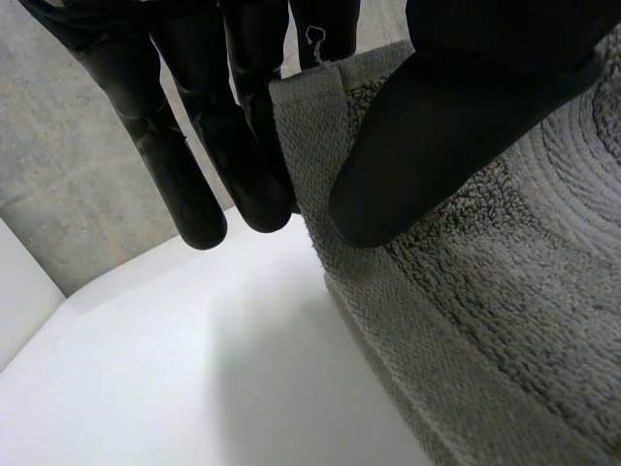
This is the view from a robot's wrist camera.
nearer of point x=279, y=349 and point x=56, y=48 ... Point x=279, y=349.
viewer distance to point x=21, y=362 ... 16 inches.
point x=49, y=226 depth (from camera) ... 22 inches.
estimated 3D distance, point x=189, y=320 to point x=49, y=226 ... 15 inches.
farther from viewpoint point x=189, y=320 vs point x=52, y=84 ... Point x=52, y=84.
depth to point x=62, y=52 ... 20 inches.
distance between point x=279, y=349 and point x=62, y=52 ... 21 inches.
